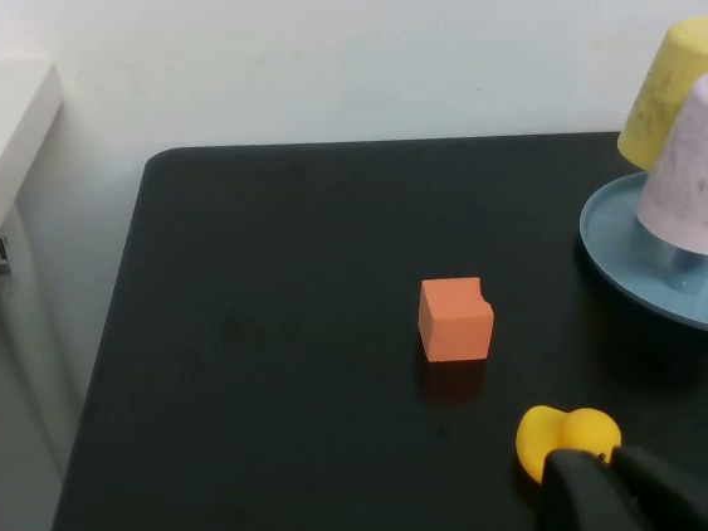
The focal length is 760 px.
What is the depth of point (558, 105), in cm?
66.0
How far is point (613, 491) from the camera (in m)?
0.10
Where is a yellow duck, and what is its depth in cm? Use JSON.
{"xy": [547, 428], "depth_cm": 39.5}
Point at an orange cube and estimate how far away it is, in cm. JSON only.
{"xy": [454, 317], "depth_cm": 44.4}
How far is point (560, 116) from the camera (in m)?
0.67
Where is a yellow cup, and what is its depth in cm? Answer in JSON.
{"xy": [680, 59], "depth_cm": 47.1}
